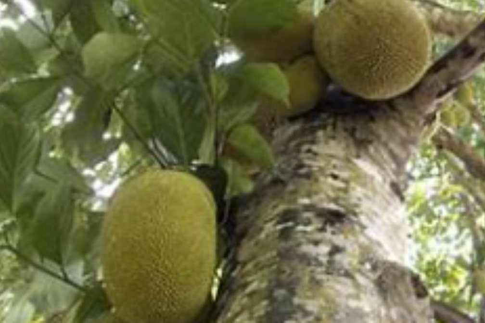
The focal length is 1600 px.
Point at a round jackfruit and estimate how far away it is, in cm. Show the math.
Position in the image: (373, 43)
Endpoints: (316, 19), (426, 66)
Size in pixels = sqrt((426 - 316)^2 + (66 - 19)^2) = 120 px
True size ≈ 22.2 cm
Distance from the camera = focal length * true size / size in pixels = 1600 * 22.2 / 120 = 296.0 cm
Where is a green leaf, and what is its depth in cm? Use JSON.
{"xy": [179, 19], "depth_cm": 274.2}
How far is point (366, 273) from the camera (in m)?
2.59
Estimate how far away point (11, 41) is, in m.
3.04
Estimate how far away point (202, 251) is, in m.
2.59
